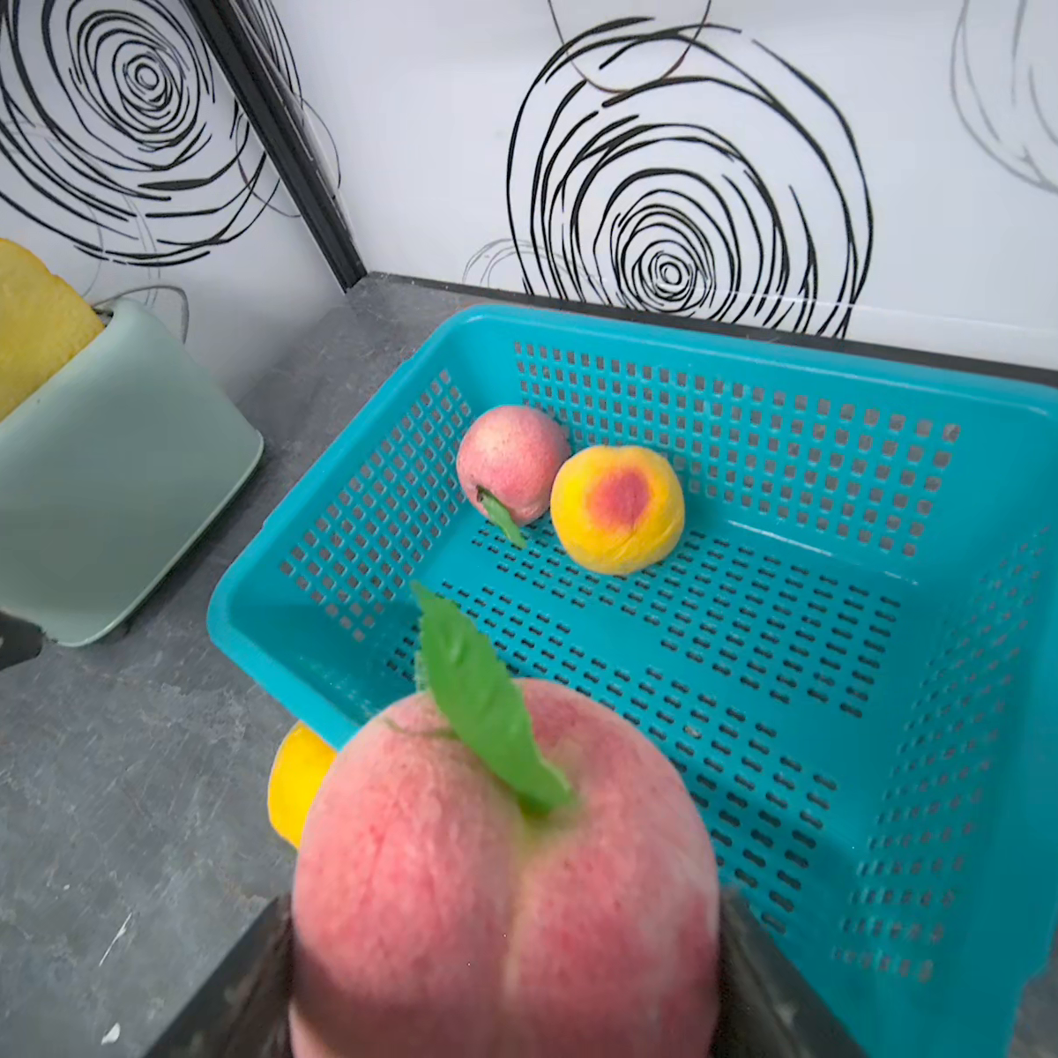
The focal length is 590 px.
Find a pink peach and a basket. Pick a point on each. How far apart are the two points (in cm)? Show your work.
Pink peach: at (494, 931), depth ~ 7.5 cm
Basket: at (858, 651), depth ~ 30.3 cm
Difference across the image ~ 18.4 cm
Depth difference = 30.3 - 7.5 = 22.8 cm
Distance = sqrt(difference across the image**2 + depth difference**2) = sqrt(18.4**2 + 22.8**2) = 29.3 cm
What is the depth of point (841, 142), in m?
0.378
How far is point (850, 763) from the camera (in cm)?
27.7
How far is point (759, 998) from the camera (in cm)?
7.2
